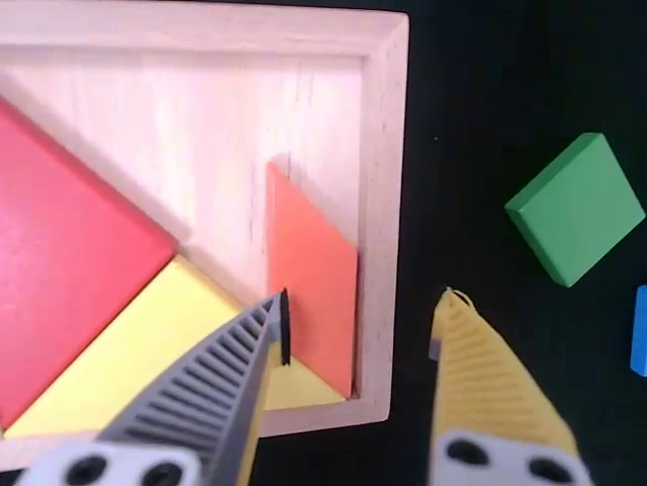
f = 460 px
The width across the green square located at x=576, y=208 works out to 0.04 m.
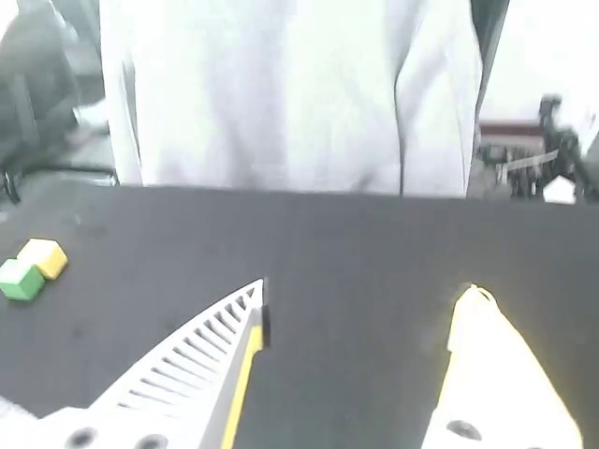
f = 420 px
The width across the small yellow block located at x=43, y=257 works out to 0.04 m.
